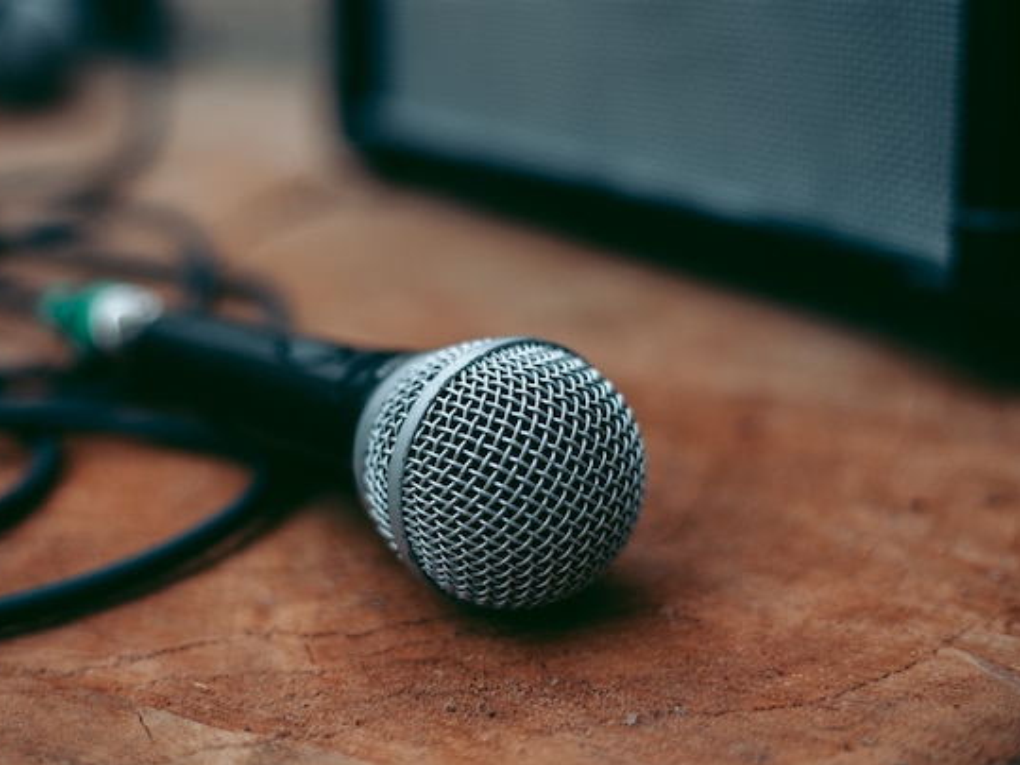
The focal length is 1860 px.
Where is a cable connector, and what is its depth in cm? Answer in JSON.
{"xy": [99, 314], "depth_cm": 51.2}
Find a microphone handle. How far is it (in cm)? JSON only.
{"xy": [259, 378], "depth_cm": 45.5}
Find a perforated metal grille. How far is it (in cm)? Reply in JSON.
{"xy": [518, 478], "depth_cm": 38.4}
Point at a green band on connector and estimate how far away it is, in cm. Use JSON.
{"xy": [72, 310], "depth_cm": 52.3}
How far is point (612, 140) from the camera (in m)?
0.61
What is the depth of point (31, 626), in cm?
41.8
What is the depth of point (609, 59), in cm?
60.4
